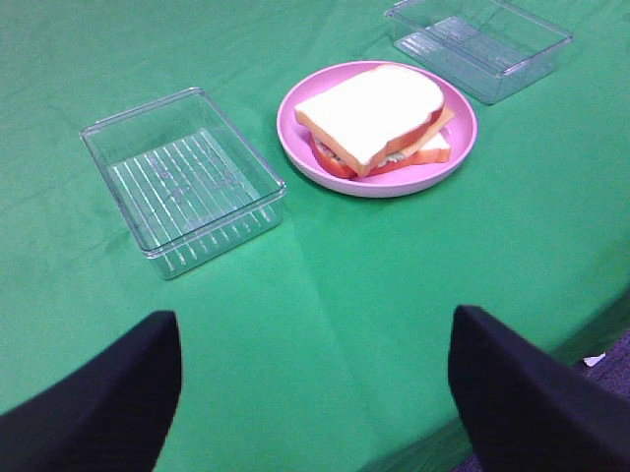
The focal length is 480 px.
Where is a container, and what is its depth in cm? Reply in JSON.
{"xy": [195, 192], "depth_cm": 49.5}
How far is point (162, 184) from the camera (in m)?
0.503
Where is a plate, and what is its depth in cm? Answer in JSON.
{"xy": [409, 179], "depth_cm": 49.0}
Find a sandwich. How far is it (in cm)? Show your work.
Location: (372, 125)
Opposite edges: (310, 132), (445, 107)
Apparent size = √((445 - 310)² + (132 - 107)²) = 137 px
Physical size ≈ 14.2 cm
Depth = focal length × physical size / apparent size = 480 × 14.2 / 137 = 49.8 cm
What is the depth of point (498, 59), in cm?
63.5
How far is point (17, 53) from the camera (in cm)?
68.0
